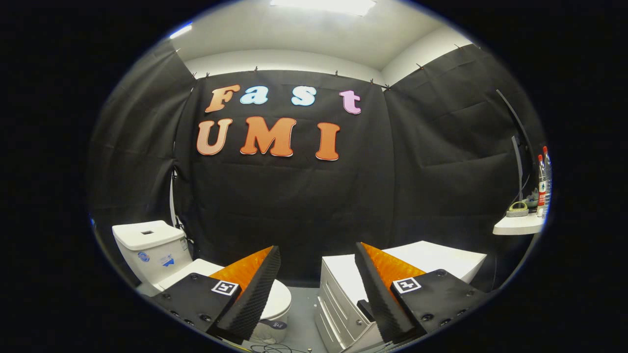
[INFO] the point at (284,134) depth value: 1109 millimeters
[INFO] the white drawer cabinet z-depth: 337 millimeters
